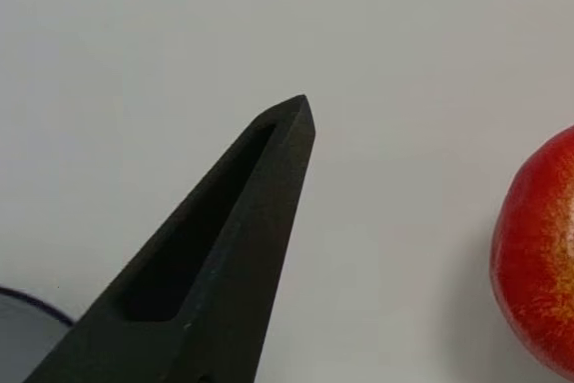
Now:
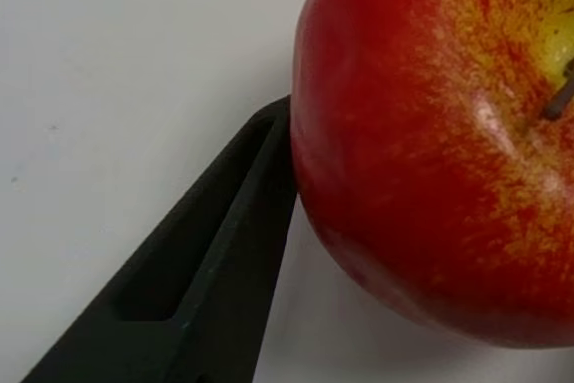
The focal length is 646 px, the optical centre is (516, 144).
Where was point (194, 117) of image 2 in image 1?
[480, 258]
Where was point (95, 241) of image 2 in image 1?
[433, 332]
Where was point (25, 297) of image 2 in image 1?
[401, 363]
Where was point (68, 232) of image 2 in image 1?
[419, 326]
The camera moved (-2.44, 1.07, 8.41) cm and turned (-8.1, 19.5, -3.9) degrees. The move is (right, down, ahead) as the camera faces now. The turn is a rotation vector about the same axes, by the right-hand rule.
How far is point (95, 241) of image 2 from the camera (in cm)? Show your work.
Match in image 1: (433, 332)
Lens distortion: small
With the camera's turn undone = (433, 332) rotated by (8.1, -19.5, 3.9) degrees = (185, 236)
Shift in x = 185 - 95 = 90 px
Pixels from centre = 185 - 516 = -331 px
Depth = (focal length * move right - pixels from centre * move ahead) / shift = (646 * (-2.44) - (-331) * 8.41) / 90 = (-1576.24 - (-2783.71)) / 90 = 1207.47 / 90 = 13.4 cm
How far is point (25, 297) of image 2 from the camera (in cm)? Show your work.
Match in image 1: (401, 363)
Lens distortion: too large to triangulate
Estimated depth: about 12.2 cm
